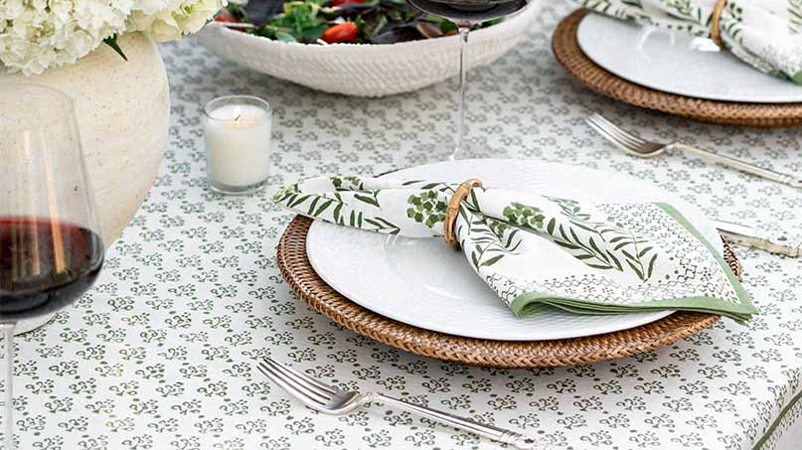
I need to know which of the rattan charger plate seen at (475, 347) and the white ceramic salad bowl seen at (364, 57) is farther from the camera. Tell me briefly.

The white ceramic salad bowl sits farther back.

Along the viewing direction, how far away is the folded napkin seen at (542, 241)? Tell me briefly.

Depth: 1.75 metres.

How far away does the white dinner plate seen at (447, 271) sit from the point where this was shot? Tell me briefly.

Close to 1.76 metres.

i need the depth for the spot at (364, 252)
Tell me briefly.

I'd say 1.77 metres.

